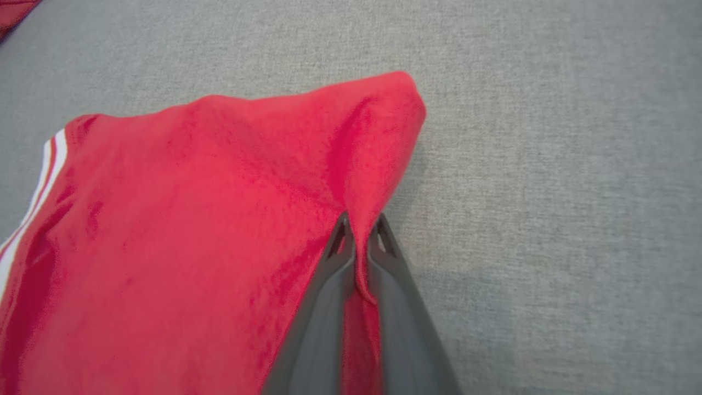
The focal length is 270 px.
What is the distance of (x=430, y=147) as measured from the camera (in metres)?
0.121

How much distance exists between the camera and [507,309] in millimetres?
102

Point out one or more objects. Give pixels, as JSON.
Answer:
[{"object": "garment", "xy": [192, 219]}]

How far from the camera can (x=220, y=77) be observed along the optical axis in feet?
0.522

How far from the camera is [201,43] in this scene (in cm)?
17.2

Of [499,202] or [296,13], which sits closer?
[499,202]

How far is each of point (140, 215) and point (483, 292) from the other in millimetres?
164

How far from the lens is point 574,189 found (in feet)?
0.349

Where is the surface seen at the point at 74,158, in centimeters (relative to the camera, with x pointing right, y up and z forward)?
(-16.9, 2.3, 15.7)

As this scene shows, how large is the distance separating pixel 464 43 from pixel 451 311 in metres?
0.125

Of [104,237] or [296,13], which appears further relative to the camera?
[296,13]

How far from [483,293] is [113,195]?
0.193 meters

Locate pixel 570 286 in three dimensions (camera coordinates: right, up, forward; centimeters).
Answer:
(8.3, -3.4, 10.0)

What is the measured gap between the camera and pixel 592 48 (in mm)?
119

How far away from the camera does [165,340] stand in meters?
0.113

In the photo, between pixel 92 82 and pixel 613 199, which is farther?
pixel 92 82

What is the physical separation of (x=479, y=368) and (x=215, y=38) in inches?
8.90

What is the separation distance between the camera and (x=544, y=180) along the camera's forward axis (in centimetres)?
10.9
